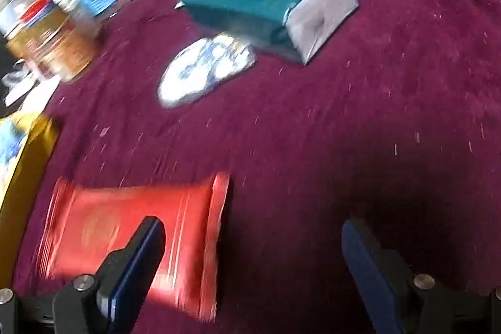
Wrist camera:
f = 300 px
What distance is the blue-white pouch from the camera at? 23.9 centimeters.
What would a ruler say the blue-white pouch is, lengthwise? 9.2 centimeters.
